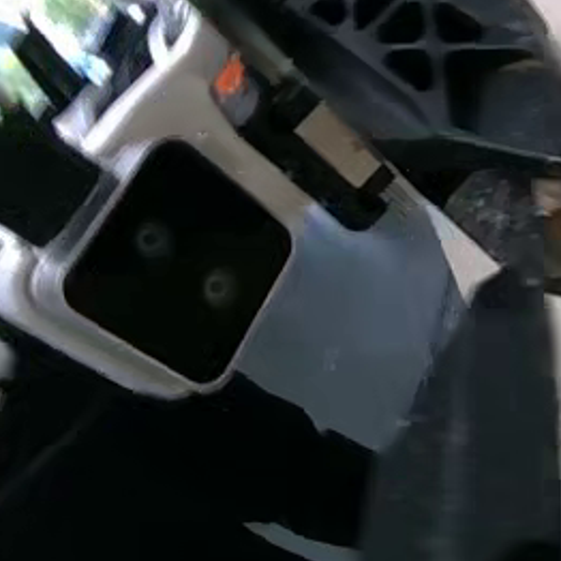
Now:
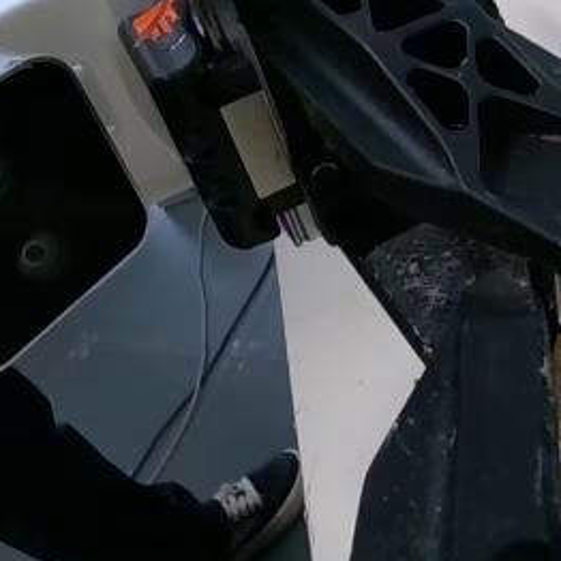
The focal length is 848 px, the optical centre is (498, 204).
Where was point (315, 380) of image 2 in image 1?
hidden
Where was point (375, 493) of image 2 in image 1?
on the gripper
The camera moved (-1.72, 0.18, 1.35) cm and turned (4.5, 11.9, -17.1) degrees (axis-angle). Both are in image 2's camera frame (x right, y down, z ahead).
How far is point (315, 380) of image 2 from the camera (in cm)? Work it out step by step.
Same point in image 1: hidden, so can't triangulate
Depth by eye ≈ 25.5 cm
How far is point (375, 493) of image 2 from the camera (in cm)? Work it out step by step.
Same point in image 1: it moves with the camera, so can't triangulate
Depth by eye ≈ 6.5 cm
